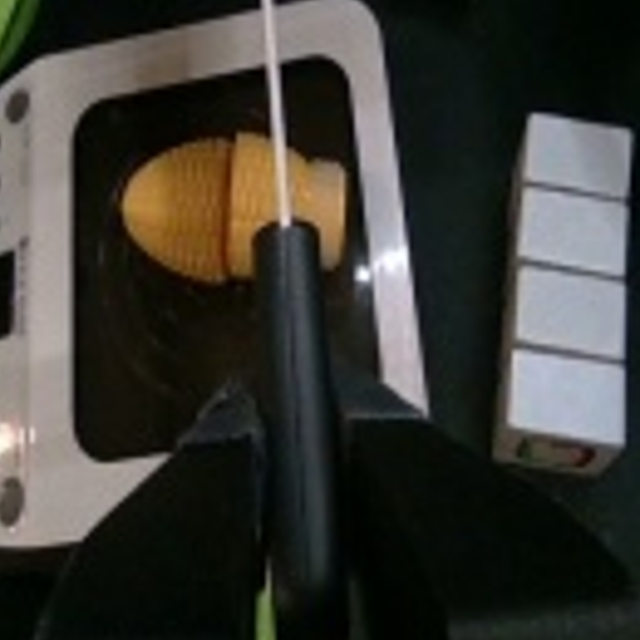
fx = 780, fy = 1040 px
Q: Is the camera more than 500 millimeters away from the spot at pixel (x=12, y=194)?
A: no
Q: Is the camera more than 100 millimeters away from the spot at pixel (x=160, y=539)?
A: no
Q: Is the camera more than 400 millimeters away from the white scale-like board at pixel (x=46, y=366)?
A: no
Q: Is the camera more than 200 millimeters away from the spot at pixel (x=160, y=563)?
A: no
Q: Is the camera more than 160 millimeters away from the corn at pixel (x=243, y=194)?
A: yes
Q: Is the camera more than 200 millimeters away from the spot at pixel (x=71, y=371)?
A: yes
